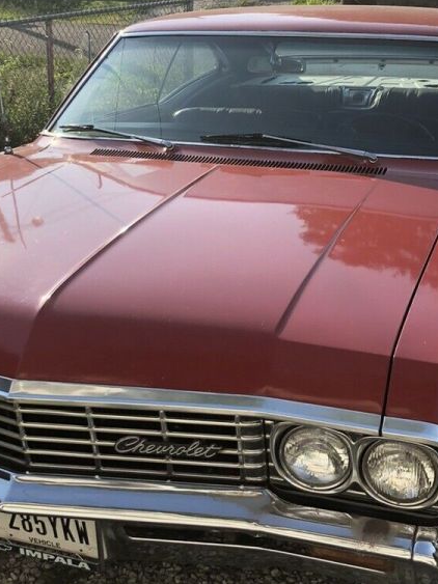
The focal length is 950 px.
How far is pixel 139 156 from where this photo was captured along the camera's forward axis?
11.5 ft

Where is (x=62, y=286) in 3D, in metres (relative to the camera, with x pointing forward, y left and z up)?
(2.39, 0.39, 0.01)

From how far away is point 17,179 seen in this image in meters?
3.33

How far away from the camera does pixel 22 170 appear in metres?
3.46

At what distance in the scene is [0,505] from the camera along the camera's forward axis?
230 cm

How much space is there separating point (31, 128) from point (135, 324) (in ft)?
19.1

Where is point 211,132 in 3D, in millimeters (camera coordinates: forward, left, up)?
(3606, 30, 613)

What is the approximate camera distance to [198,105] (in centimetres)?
376

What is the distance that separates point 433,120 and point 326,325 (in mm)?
1556

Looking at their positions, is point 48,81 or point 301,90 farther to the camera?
point 48,81

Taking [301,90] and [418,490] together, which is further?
[301,90]

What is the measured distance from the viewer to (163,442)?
227cm

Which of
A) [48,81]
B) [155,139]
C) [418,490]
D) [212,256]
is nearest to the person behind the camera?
[418,490]

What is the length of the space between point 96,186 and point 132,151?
41cm

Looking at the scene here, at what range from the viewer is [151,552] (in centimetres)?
235

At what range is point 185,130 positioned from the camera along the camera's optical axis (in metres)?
3.64

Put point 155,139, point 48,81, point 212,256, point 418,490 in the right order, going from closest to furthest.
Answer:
1. point 418,490
2. point 212,256
3. point 155,139
4. point 48,81

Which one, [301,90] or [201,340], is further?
[301,90]

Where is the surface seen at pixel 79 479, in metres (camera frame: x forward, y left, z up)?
(2.31, 0.34, -0.45)

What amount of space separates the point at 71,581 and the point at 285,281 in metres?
1.15

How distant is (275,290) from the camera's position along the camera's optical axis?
7.77 feet

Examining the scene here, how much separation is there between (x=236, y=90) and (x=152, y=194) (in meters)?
0.91

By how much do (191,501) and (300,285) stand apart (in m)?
0.59
